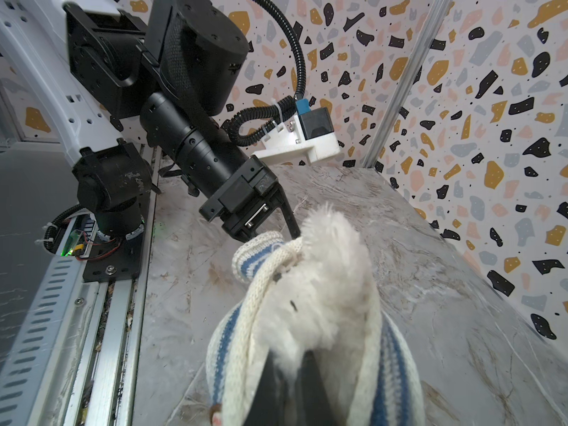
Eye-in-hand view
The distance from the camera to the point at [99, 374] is 285 mm.
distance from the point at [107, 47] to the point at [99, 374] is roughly 321 mm
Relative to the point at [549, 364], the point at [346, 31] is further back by 218 mm.
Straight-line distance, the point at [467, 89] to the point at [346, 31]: 353 mm.
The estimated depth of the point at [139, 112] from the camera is 233 mm.
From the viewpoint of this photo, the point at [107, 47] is 201 mm away.
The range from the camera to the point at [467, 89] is 616 mm.
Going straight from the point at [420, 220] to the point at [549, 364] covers 363 mm.
